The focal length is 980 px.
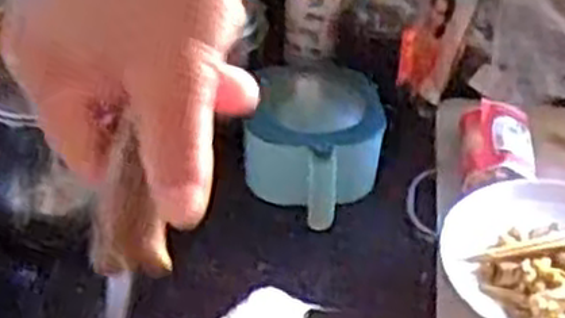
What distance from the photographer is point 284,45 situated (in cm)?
98.4

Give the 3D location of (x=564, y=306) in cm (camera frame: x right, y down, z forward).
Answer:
(21.1, 11.0, 73.5)

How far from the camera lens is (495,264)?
30.08 inches

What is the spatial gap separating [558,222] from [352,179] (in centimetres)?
17.7

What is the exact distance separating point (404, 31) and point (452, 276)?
0.959 ft

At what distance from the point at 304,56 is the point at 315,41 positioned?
0.019 meters

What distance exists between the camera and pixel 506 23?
1.039m

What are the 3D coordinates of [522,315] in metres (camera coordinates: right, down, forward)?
(0.181, 0.118, 0.738)

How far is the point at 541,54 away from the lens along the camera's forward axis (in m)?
1.000

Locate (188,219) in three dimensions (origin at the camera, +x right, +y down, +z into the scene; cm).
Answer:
(-3.1, 2.0, 32.2)

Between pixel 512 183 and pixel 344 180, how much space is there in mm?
143

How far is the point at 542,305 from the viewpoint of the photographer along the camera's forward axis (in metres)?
0.737

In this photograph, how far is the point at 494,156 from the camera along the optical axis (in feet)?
2.845

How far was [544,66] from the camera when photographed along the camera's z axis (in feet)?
3.264

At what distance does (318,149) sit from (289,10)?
0.198 meters

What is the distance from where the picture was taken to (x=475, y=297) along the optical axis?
744 millimetres

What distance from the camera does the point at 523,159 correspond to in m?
0.866
